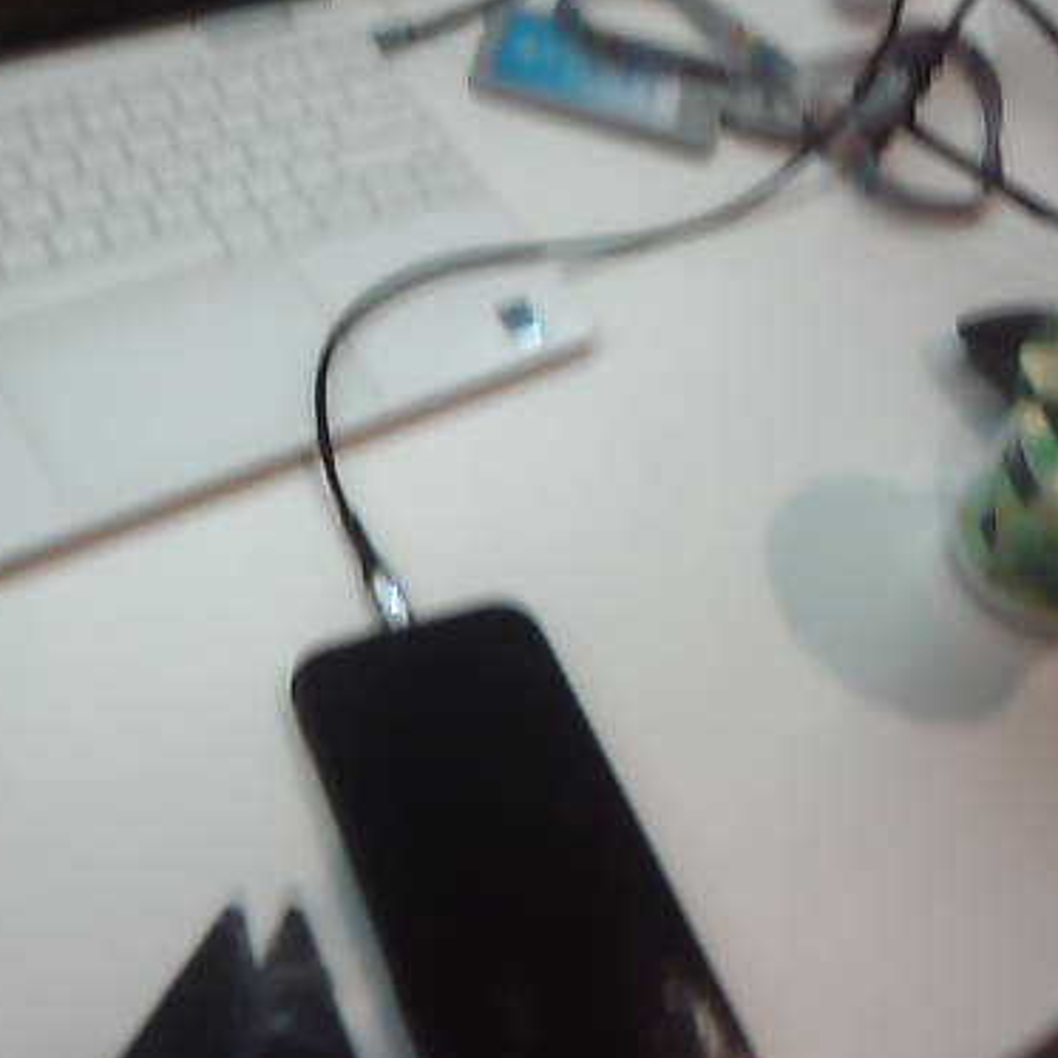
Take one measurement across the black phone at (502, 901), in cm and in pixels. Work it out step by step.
Real span ~ 8.0 cm
Opposite edges: (388, 952), (645, 839)
Apparent span = sqrt((645 - 388)**2 + (952 - 839)**2) = 281 px
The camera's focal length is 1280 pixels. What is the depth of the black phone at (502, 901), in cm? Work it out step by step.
Distance from the camera = focal length * real span / apparent span = 1280 * 8.0 / 281 = 36.4 cm
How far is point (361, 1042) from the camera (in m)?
0.33
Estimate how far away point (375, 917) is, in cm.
33.9
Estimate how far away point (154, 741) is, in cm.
36.4
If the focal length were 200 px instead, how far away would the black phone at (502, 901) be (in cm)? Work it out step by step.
Distance from the camera = focal length * real span / apparent span = 200 * 8.0 / 281 = 5.7 cm
